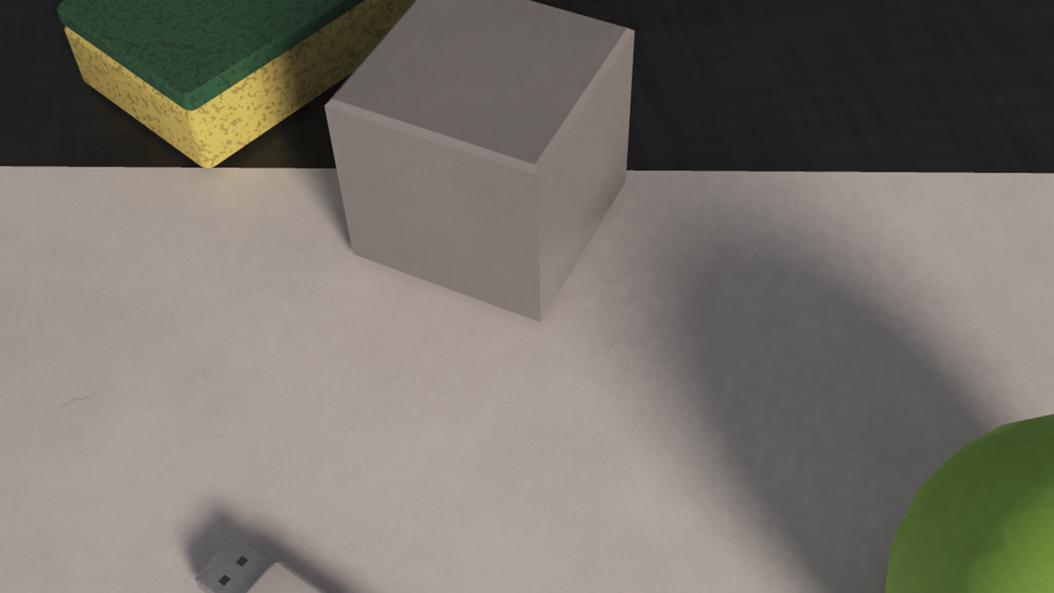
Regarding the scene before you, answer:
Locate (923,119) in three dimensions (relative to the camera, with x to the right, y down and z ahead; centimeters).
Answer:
(11.2, -5.0, 35.2)

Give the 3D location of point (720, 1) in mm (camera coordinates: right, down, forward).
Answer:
(61, -92, 388)

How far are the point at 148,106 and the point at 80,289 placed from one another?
2.26 inches

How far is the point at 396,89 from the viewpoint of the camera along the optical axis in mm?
283

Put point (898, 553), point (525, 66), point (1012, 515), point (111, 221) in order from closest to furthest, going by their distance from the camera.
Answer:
point (1012, 515) → point (898, 553) → point (525, 66) → point (111, 221)

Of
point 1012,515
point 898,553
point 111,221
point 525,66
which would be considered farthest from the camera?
point 111,221

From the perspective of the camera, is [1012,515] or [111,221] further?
[111,221]

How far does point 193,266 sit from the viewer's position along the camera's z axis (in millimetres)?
322

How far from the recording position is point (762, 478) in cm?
27.8

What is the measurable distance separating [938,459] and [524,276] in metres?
0.103

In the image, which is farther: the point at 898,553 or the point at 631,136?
the point at 631,136

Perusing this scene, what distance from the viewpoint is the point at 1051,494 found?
7.99 inches

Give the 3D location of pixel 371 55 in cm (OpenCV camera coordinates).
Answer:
(-3.6, -5.7, 29.1)

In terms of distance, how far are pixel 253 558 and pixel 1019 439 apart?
0.153 m

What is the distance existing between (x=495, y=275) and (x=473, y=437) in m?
0.040

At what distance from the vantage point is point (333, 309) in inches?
12.26

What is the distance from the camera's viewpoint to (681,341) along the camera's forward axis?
30.3 centimetres

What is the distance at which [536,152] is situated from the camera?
0.882ft

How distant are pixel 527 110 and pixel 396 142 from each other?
0.100 ft

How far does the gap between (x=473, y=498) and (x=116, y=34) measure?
166 mm

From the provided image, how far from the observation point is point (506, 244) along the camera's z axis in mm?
289

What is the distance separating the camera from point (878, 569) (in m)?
0.263
